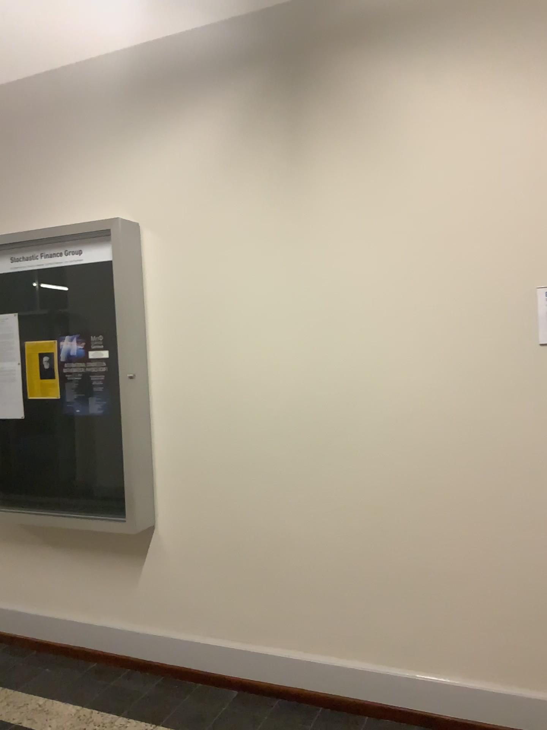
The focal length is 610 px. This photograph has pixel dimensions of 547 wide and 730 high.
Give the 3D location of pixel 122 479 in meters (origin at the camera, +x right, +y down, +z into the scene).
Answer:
(-0.73, 0.59, 2.96)

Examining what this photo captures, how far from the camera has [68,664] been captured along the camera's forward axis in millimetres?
3066

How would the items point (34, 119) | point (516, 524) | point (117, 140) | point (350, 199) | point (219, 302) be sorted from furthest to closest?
point (34, 119)
point (117, 140)
point (219, 302)
point (350, 199)
point (516, 524)

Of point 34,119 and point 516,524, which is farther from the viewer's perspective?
point 34,119

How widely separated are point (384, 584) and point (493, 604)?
428 mm

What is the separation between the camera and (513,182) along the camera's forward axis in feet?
7.50

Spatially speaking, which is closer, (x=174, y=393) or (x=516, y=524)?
(x=516, y=524)

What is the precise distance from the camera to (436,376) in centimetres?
243

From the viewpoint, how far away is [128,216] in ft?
9.80

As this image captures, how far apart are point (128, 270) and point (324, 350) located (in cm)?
100

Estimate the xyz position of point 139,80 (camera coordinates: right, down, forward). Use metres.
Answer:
(-0.64, -1.34, 2.95)

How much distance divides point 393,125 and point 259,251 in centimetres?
76

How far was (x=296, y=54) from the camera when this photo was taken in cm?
262

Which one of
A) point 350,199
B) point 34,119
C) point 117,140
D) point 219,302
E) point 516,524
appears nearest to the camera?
point 516,524

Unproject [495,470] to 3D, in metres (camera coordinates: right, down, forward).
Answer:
(0.86, 0.44, 2.35)

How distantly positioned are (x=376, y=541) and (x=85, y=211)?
84.1 inches

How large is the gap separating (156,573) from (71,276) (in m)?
1.53

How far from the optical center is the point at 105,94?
3031 millimetres

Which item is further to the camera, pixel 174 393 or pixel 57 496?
pixel 57 496

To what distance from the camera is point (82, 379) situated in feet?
10.0

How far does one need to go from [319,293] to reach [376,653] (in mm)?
1542

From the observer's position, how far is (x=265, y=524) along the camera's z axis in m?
2.76

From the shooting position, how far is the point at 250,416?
109 inches
